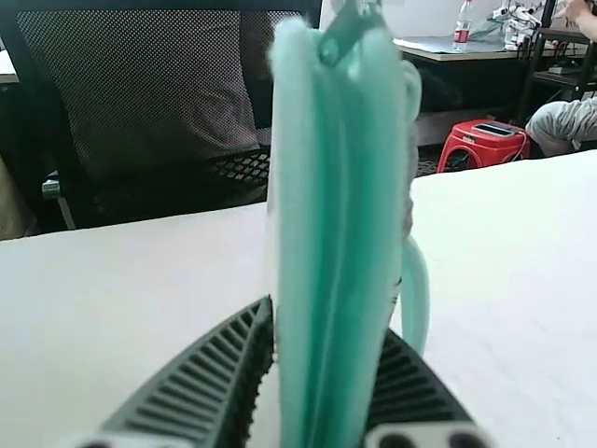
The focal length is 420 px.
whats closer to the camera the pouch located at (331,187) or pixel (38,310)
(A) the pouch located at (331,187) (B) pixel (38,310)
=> (A) the pouch located at (331,187)
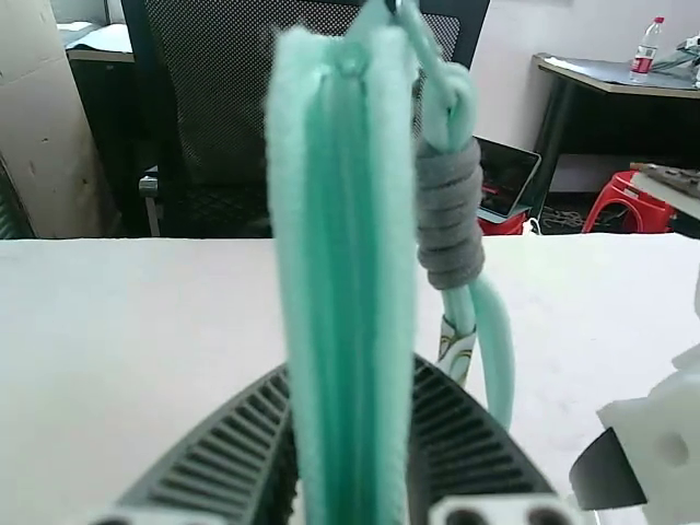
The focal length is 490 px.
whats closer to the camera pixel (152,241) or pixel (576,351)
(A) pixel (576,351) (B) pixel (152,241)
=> (A) pixel (576,351)
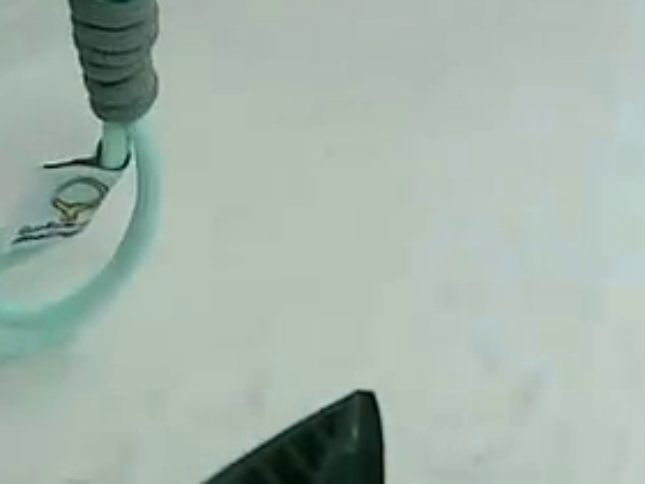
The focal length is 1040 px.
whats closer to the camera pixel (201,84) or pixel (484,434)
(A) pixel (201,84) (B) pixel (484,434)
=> (B) pixel (484,434)
